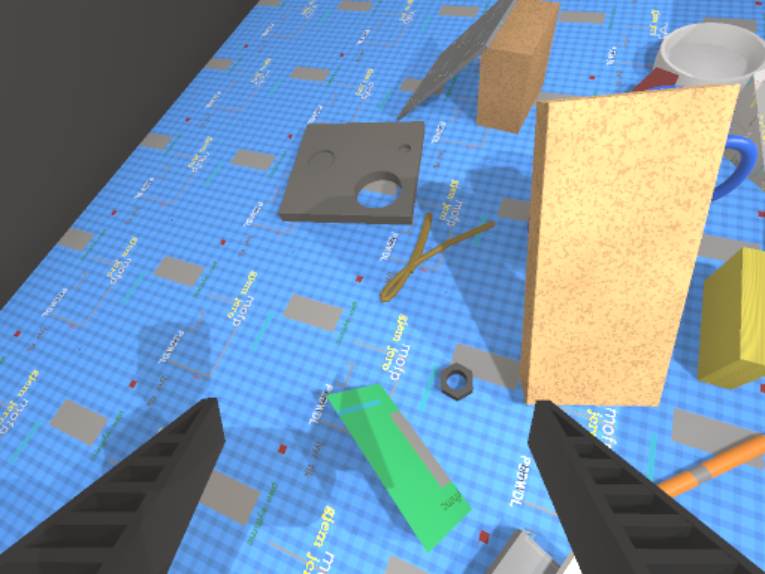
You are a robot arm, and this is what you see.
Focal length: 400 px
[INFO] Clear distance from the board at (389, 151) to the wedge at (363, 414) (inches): 6.7
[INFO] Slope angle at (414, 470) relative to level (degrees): 56
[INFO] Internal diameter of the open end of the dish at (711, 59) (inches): 3.8
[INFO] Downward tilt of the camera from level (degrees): 61
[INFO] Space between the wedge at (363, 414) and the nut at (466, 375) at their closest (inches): 1.5
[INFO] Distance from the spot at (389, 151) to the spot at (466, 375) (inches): 10.6
